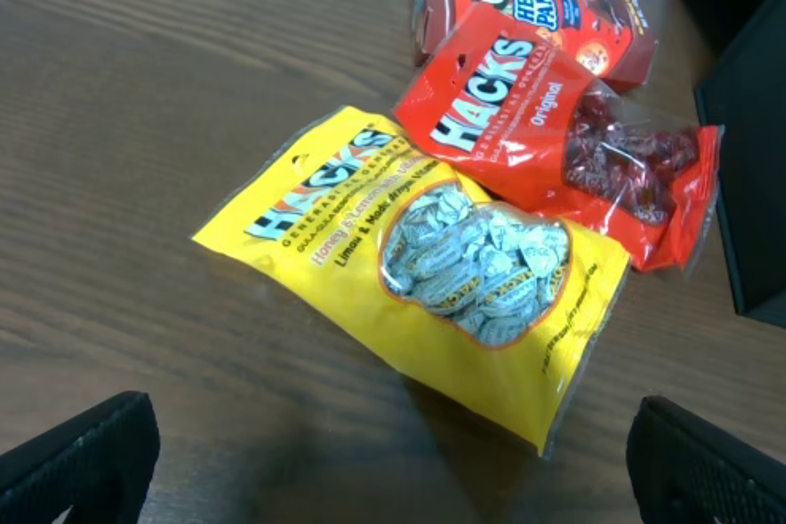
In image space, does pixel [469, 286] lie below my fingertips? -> Nope.
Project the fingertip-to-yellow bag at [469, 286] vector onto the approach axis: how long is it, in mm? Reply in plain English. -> Still 91 millimetres.
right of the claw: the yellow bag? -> yep
